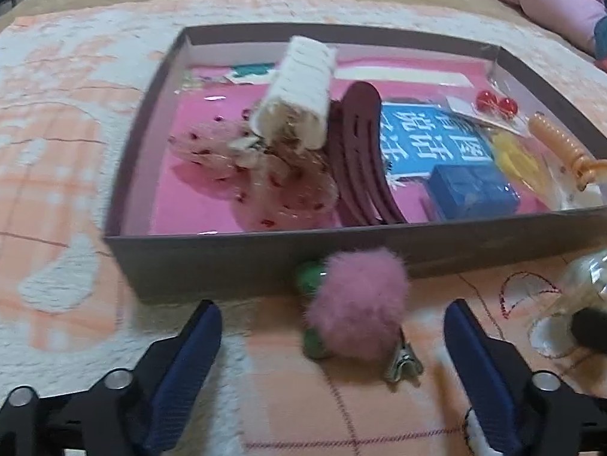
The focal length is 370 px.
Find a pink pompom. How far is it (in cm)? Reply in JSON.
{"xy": [355, 313], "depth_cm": 11.0}
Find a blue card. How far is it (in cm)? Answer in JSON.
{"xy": [422, 136], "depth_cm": 23.4}
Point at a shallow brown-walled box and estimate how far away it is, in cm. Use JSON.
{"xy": [219, 263], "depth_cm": 12.3}
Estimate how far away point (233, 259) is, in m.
0.123
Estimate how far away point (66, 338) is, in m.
0.111
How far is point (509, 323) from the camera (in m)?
0.144
